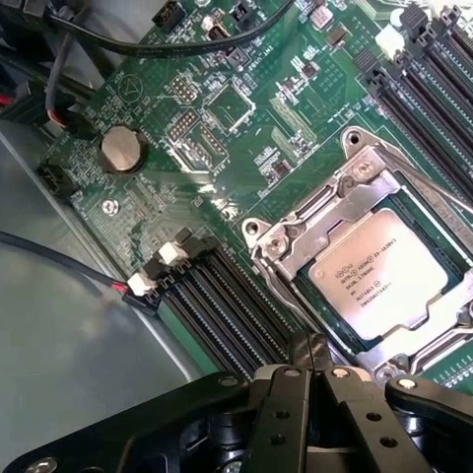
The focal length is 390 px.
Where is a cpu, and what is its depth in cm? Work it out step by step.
Position in the image: (381, 281)
Edge pixels: (343, 235), (416, 319)
Size in pixels = sqrt((416 - 343)^2 + (319 - 235)^2) = 111 px
Actual size: about 4.3 cm
Distance from the camera = focal length * actual size / size in pixels = 390 * 4.3 / 111 = 15.1 cm
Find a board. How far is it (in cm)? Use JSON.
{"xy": [288, 129], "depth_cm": 16.1}
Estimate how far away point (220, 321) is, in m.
0.17
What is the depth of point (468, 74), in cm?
14.1
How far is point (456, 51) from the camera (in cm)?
14.0
